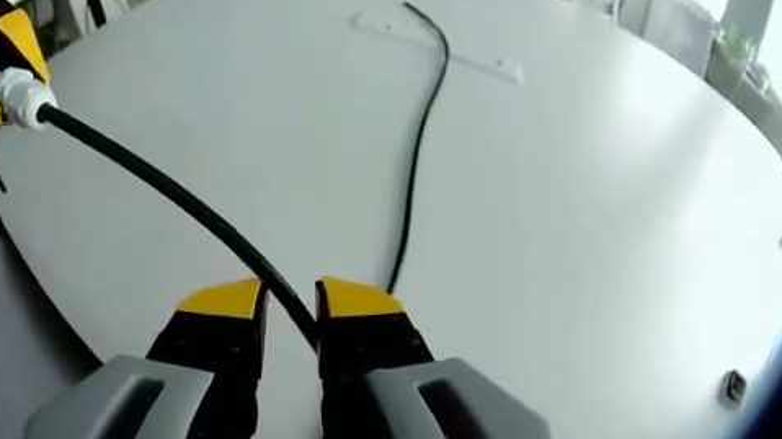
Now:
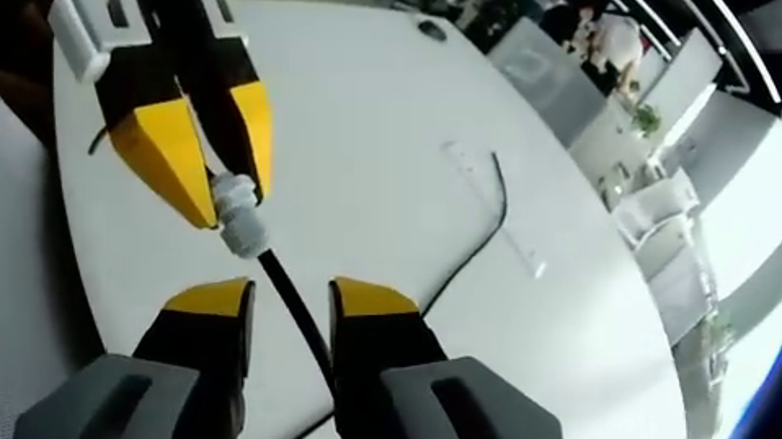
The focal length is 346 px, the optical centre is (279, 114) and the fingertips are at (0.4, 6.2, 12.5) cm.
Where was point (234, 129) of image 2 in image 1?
[0, 43]
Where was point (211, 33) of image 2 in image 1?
out of view
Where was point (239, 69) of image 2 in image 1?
out of view
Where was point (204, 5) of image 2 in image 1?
out of view
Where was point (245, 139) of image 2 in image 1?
[10, 44]
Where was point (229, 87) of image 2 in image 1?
out of view
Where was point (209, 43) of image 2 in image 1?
out of view
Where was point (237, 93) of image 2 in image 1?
out of view
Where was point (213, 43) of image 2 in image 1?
out of view
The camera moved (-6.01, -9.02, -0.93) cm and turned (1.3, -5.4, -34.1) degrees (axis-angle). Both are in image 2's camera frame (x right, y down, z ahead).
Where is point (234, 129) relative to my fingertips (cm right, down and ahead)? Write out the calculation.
Same point in image 1: (0, 43)
Lens distortion: too large to triangulate
Depth ≈ 14.0 cm
Right of the camera = (x − centre x) × depth ÷ focal length = (234 − 279) × 14.0 ÷ 346 = -1.8 cm
Down from the camera = (y − centre y) × depth ÷ focal length = (129 − 114) × 14.0 ÷ 346 = 0.6 cm
Offset = (right, down, depth) − fingertips = (-1.8, 0.6, 14.0) − (0.4, 6.2, 12.5) = (-2.2, -5.6, 1.5) cm
Between the fingers? no
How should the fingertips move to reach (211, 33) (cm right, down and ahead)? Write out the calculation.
Same point in image 1: out of view, so can't triangulate
Depth ≈ 14.0 cm
Right of the camera = (x − centre x) × depth ÷ focal length = (211 − 279) × 14.0 ÷ 346 = -2.8 cm
Down from the camera = (y − centre y) × depth ÷ focal length = (33 − 114) × 14.0 ÷ 346 = -3.3 cm
Offset = (right, down, depth) − fingertips = (-2.8, -3.3, 14.0) − (0.4, 6.2, 12.5) = (-3.2, -9.5, 1.5) cm
Between the fingers? no
